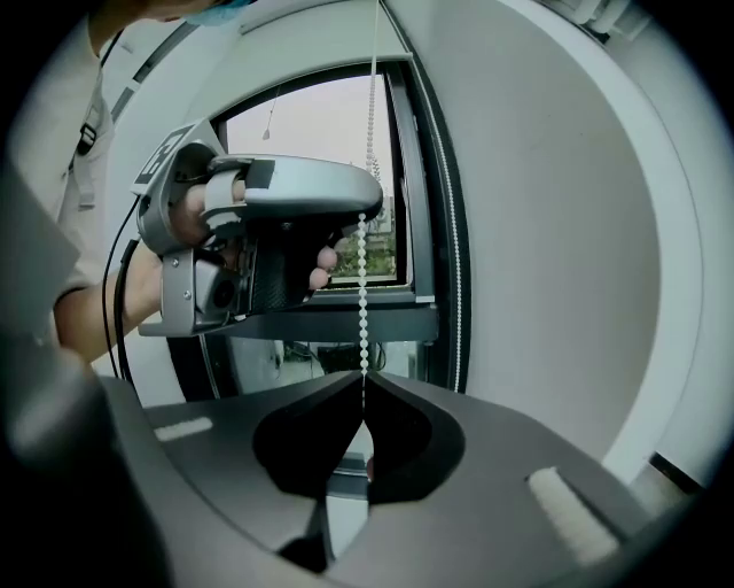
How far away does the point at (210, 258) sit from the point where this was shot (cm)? 8.7 cm
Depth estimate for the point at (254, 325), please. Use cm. 33.2 cm
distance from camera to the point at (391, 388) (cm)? 8.2 cm
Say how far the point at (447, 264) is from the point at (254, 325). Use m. 0.395 m
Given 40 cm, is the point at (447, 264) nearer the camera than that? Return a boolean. true
